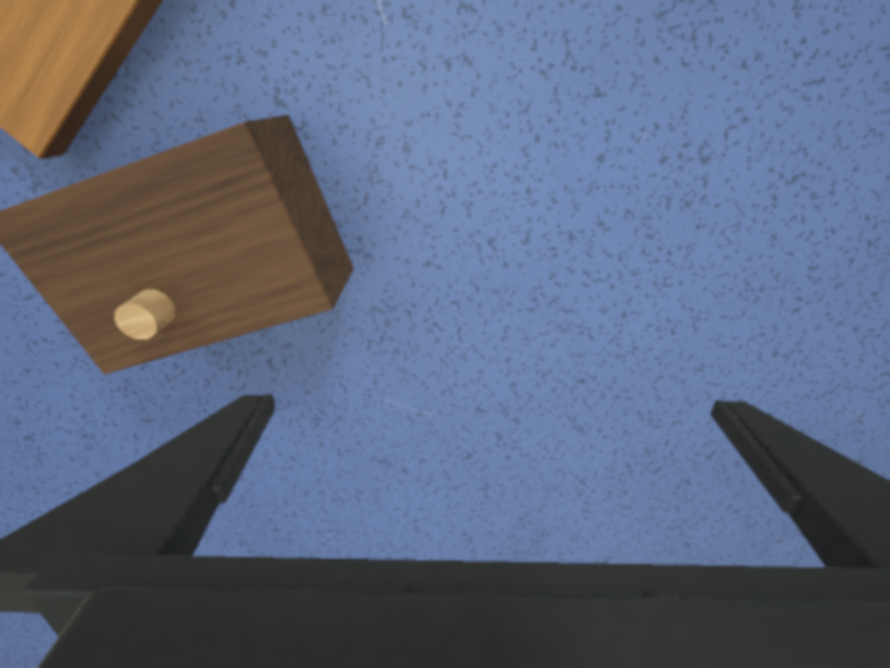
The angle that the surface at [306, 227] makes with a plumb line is 0 degrees.
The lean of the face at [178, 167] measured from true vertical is 90 degrees.
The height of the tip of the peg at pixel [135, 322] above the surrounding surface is 1 cm.
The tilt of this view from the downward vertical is 29 degrees.
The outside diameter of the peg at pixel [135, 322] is 1 cm.
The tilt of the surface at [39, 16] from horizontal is 0 degrees.
